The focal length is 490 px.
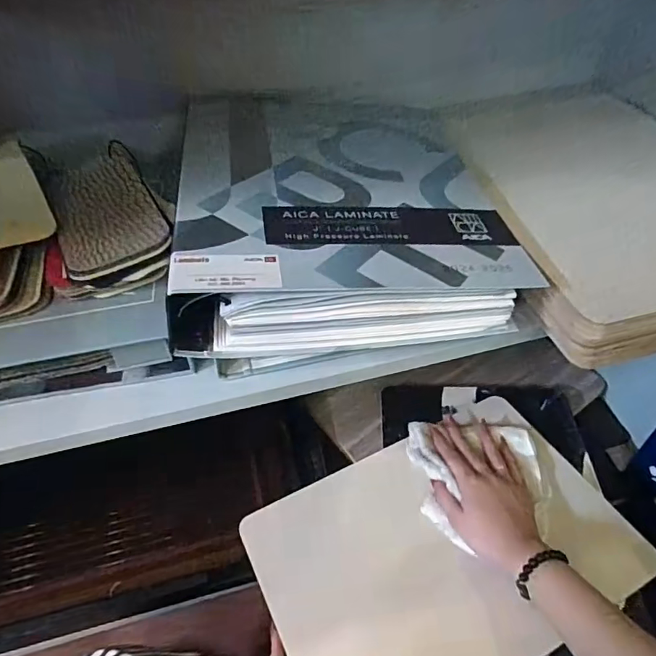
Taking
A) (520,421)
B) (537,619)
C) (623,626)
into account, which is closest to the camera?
(623,626)

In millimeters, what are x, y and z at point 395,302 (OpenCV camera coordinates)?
(49, -18, 350)

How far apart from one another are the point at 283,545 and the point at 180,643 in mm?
245

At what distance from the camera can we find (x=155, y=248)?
376 mm

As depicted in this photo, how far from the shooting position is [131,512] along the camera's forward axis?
2.037ft

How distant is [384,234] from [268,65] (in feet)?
1.93

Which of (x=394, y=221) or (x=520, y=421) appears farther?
(x=520, y=421)

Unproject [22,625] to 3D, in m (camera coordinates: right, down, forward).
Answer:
(-0.329, 0.321, 0.527)

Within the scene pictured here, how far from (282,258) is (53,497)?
1.487ft

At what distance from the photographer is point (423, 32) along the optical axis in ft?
2.37

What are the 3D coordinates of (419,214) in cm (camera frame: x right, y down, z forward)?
(7.3, -9.0, 39.0)

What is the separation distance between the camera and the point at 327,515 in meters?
0.53

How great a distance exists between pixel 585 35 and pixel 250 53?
0.49 metres

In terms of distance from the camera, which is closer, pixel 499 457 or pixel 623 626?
pixel 623 626

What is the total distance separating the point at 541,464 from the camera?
22.10 inches

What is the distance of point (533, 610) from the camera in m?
0.43

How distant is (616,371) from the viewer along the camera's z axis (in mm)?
689

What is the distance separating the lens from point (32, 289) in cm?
37.9

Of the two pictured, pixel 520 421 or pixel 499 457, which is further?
pixel 520 421

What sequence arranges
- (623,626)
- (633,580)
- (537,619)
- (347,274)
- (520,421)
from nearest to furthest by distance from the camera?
(347,274)
(623,626)
(537,619)
(633,580)
(520,421)

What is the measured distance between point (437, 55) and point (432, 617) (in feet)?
2.40

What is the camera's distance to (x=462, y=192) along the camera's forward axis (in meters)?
0.42

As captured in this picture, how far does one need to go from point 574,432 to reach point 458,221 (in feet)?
1.24
